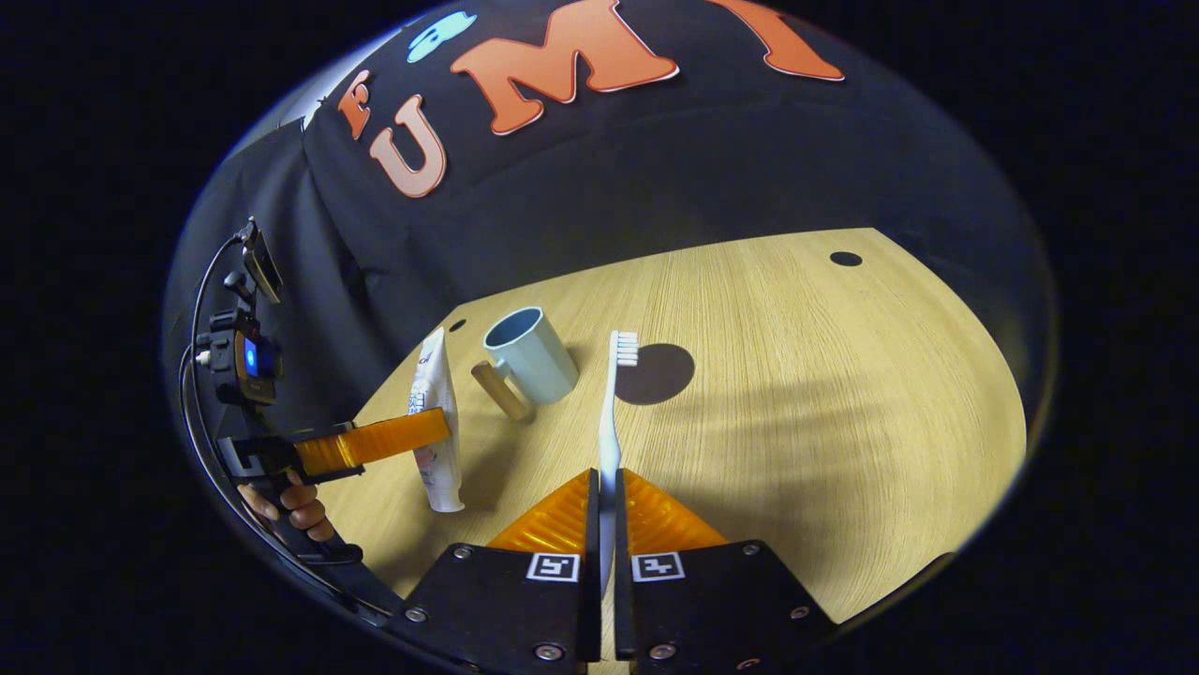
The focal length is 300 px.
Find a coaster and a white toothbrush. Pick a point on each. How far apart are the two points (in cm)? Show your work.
Coaster: pixel (657, 372), depth ≈ 29.1 cm
White toothbrush: pixel (610, 444), depth ≈ 14.5 cm
Difference across the image ≈ 5.7 cm
Depth difference = 29.1 - 14.5 = 14.6 cm
Total distance = sqrt(difference across the image^2 + depth difference^2) = sqrt(5.7^2 + 14.6^2) = 15.7 cm
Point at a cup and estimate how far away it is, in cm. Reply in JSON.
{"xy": [530, 356], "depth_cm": 28.5}
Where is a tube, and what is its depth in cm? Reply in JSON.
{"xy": [441, 479], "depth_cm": 18.9}
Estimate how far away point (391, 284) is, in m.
0.64
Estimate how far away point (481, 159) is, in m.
0.43
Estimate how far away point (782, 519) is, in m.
0.13
